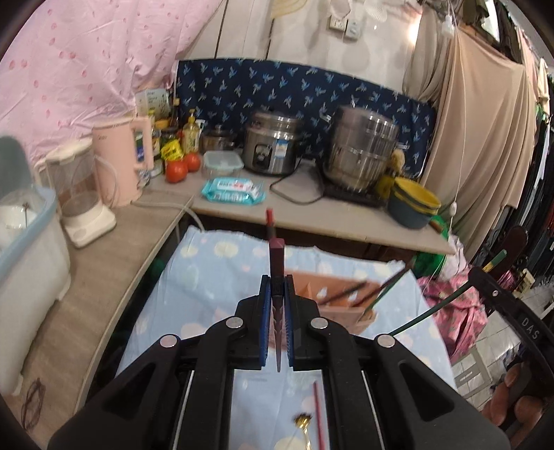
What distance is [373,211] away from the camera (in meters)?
0.84

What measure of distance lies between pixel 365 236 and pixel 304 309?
642 millimetres

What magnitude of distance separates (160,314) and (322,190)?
2.484ft

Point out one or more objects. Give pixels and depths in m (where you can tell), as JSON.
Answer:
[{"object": "gold spoon", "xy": [305, 427]}, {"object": "dark red chopstick", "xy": [277, 258]}, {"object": "pink kettle", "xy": [124, 162], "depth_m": 0.463}, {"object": "blue dotted tablecloth", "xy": [206, 277], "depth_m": 0.439}, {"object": "pink utensil basket", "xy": [341, 306]}]

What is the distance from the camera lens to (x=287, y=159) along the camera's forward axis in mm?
876

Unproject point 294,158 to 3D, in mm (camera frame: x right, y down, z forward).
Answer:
(78, -292, 910)

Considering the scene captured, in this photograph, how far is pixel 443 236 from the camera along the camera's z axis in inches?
31.51

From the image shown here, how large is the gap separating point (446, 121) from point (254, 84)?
41.00 inches

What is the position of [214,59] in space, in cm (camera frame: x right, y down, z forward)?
(-31.8, -84.1, 82.8)

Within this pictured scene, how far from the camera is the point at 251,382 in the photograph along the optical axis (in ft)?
0.93

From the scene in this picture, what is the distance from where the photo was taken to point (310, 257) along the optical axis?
568 millimetres

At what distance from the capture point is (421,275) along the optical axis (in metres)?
0.89

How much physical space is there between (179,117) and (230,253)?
0.78 metres

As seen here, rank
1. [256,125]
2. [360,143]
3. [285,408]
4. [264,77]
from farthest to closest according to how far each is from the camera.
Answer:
[264,77]
[256,125]
[360,143]
[285,408]

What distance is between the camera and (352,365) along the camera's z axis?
54 millimetres

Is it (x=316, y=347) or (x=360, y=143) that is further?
(x=360, y=143)

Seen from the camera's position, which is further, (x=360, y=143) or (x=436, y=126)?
(x=436, y=126)

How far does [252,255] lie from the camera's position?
0.53 metres
